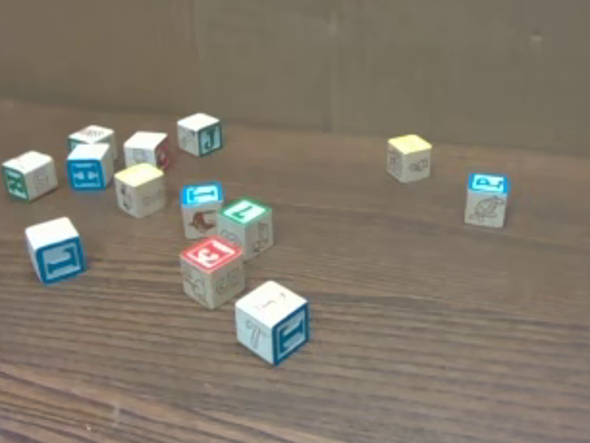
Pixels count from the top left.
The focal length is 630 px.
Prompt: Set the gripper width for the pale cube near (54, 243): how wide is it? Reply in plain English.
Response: To grasp the pale cube near (54, 243), the gripper must open about 3.1 centimetres.

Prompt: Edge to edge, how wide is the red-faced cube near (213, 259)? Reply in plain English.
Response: To grasp the red-faced cube near (213, 259), the gripper must open about 3.7 centimetres.

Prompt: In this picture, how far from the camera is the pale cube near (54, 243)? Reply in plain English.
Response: Relative to the camera, the pale cube near (54, 243) sits at a depth of 41.8 centimetres.

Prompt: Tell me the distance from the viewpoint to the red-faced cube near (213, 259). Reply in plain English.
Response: Relative to the camera, the red-faced cube near (213, 259) sits at a depth of 39.8 centimetres.

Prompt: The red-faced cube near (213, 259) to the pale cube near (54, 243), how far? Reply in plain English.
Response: Measured point to point, the red-faced cube near (213, 259) and the pale cube near (54, 243) are 11.1 centimetres apart.

